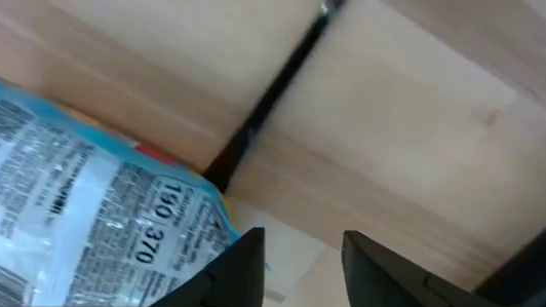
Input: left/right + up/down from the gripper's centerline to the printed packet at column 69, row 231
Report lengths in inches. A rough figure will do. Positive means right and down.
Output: (-3, +0)
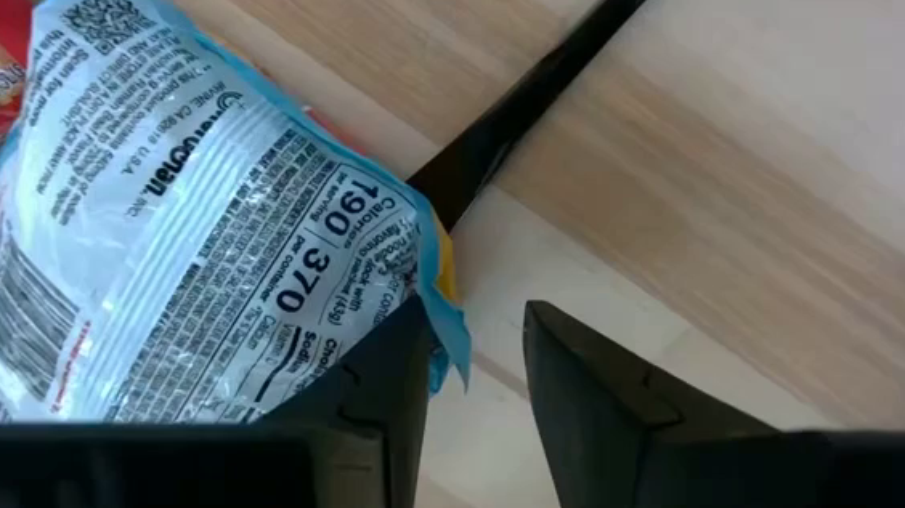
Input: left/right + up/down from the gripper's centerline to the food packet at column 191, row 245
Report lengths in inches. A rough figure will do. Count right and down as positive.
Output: (-2, -1)
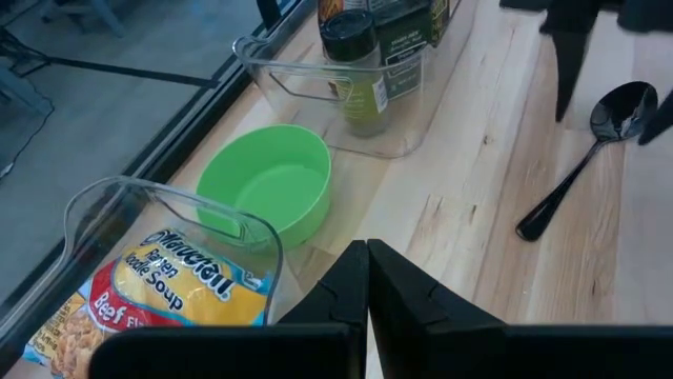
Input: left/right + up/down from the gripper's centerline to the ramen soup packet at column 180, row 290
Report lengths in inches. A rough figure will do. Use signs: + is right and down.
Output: (-4, +2)
